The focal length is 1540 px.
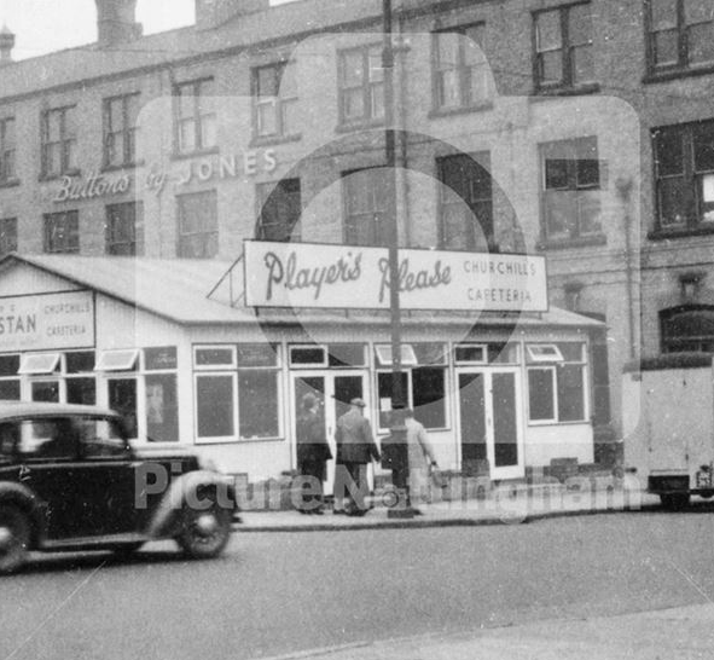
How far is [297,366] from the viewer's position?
27172mm

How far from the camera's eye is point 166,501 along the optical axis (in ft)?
51.8

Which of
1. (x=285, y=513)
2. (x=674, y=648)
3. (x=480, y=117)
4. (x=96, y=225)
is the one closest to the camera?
(x=674, y=648)

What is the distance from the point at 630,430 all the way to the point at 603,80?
11.6 m

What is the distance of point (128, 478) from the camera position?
51.1ft

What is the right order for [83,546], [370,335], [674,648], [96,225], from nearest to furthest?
[674,648] → [83,546] → [370,335] → [96,225]

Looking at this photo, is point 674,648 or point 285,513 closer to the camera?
point 674,648

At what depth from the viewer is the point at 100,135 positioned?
45.0 meters

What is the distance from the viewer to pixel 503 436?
99.8 feet

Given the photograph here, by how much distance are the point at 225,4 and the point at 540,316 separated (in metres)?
15.9

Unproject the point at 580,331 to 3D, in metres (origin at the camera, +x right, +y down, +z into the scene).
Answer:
(4.72, 0.04, 32.46)

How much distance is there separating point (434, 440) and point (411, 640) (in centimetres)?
1886

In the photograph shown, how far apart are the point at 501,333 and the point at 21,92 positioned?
74.3 ft

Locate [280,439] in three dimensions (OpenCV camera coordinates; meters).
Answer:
(-1.32, 1.89, 26.78)

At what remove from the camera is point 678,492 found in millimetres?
24143

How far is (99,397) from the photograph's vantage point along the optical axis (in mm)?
27040

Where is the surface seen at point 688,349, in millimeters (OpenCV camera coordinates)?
(7079, 427, 32835)

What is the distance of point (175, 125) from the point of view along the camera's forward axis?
42.8m

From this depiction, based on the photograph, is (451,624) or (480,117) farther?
(480,117)

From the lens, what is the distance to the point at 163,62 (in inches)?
1705

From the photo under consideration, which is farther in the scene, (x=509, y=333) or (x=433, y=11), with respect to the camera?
(x=433, y=11)

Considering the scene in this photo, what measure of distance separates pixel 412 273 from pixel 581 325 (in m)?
5.16

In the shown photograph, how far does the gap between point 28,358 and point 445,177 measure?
12360 mm
